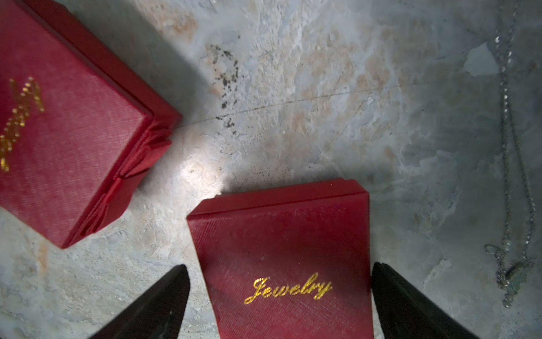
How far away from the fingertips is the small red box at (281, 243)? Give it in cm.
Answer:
1.9 cm
